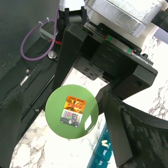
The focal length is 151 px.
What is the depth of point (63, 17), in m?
0.424
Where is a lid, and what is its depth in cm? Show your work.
Location: (71, 111)
Endpoints: (70, 85), (73, 138)
Size in the image = √((73 − 70)² + (138 − 85)²) = 53 px
Actual size ≈ 4.7 cm
Distance = focal length × actual size / size in the image = 151 × 4.7 / 53 = 13.4 cm
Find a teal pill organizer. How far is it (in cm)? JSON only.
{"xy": [100, 158], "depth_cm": 40.0}
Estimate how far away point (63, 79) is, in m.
0.180
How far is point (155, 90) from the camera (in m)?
0.529
